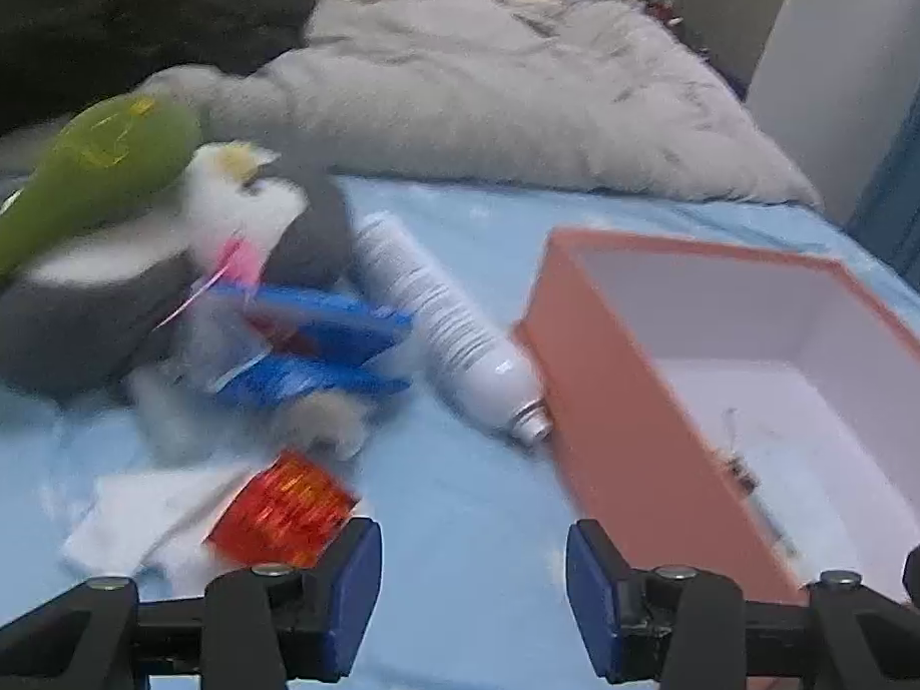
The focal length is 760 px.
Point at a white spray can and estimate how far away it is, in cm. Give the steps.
Position in the image: (474, 360)
Edges: (425, 356), (476, 307)
Size in pixels = √((476 − 425)² + (356 − 307)²) = 71 px
Real size ≈ 4.9 cm
Depth = focal length × real size / size in pixels = 760 × 4.9 / 71 = 52.5 cm
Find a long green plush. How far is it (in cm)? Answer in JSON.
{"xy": [128, 147], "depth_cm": 40.2}
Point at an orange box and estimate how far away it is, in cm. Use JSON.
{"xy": [869, 450], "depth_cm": 58.5}
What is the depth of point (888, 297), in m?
0.888
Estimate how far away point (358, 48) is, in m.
0.810
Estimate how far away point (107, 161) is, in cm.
39.4
